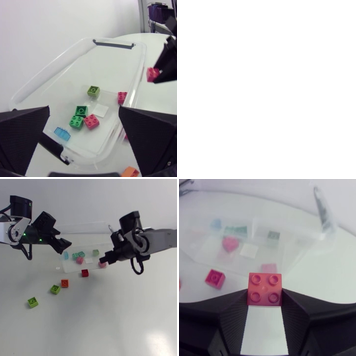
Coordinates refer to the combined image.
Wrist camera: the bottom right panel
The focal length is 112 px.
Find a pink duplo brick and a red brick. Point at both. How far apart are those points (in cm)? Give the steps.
Pink duplo brick: pixel (265, 289), depth: about 9.6 cm
Red brick: pixel (215, 279), depth: about 21.3 cm
Offset across the image: about 10.4 cm
Depth offset = 21.3 - 9.6 = 11.7 cm
Total distance = sqrt(offset across the image^2 + depth offset^2) = sqrt(10.4^2 + 11.7^2) = 15.7 cm
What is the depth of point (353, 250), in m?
0.329
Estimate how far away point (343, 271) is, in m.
0.270
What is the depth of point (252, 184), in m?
0.195
